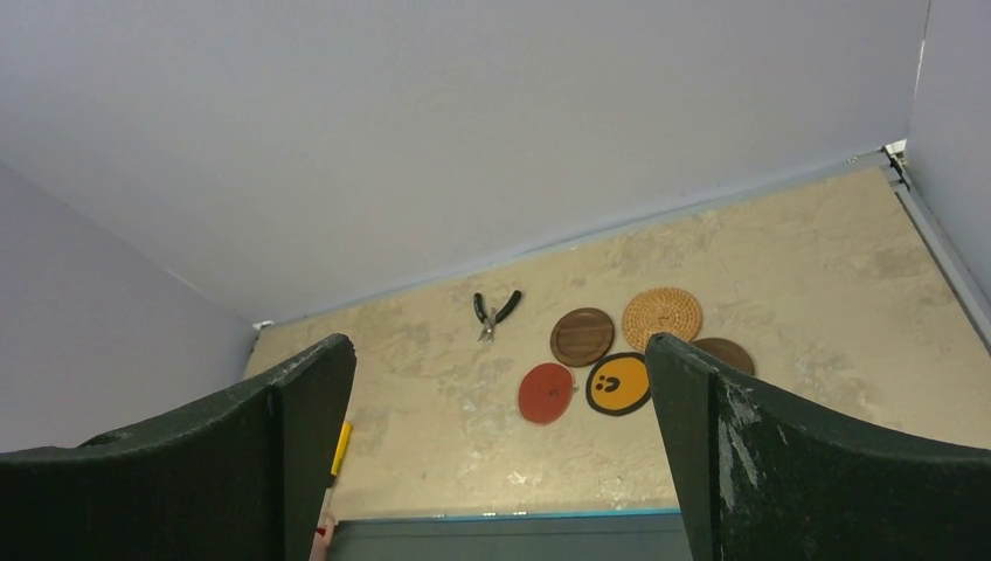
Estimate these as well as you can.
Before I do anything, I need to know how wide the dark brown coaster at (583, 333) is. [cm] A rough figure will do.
Approx. 9 cm.
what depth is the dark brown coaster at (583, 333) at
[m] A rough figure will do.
Approx. 0.69 m.
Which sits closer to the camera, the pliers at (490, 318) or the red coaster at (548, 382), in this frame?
The red coaster.
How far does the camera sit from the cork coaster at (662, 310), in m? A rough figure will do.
Approx. 0.65 m.
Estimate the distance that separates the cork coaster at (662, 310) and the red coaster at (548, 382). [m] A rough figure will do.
Approx. 0.17 m.
